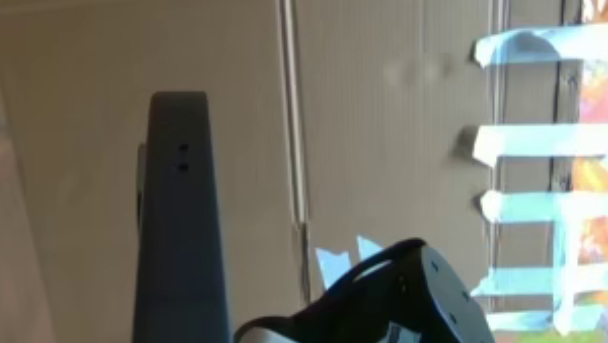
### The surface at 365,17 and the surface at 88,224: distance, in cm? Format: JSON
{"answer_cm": 53.9}

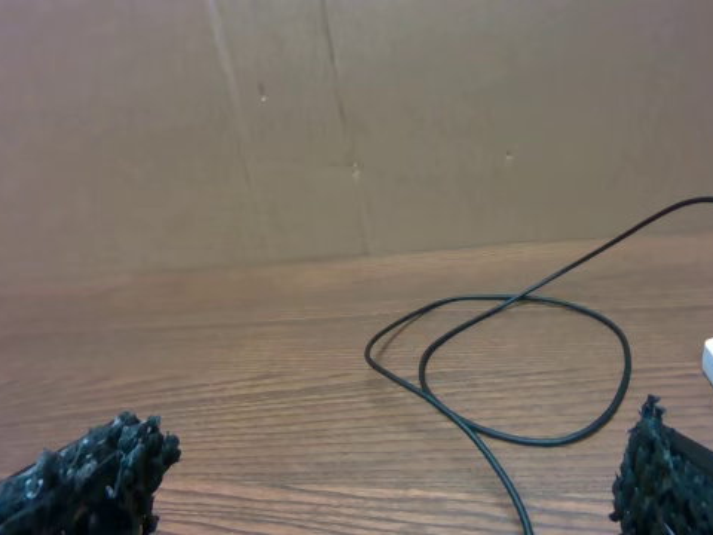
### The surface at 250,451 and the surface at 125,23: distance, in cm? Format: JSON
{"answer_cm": 54.7}

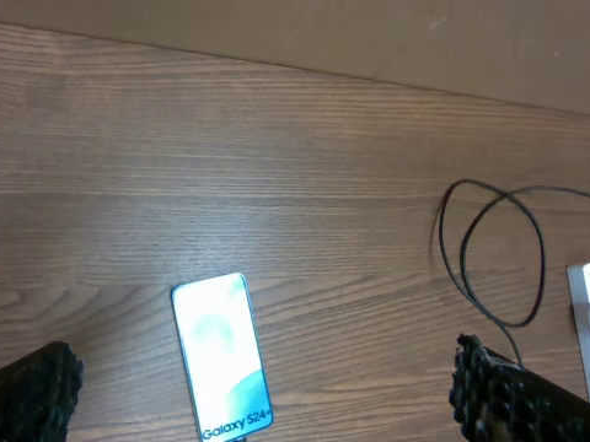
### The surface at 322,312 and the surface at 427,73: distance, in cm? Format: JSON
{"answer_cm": 34.2}

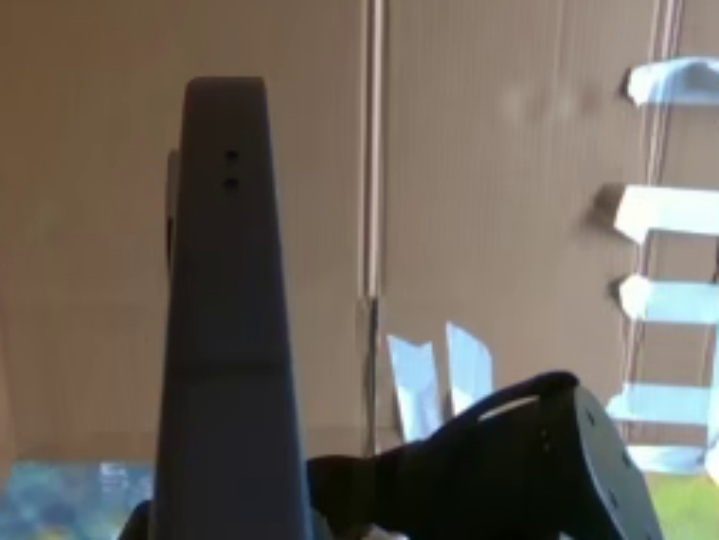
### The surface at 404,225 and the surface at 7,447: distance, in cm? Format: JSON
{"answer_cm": 54.4}

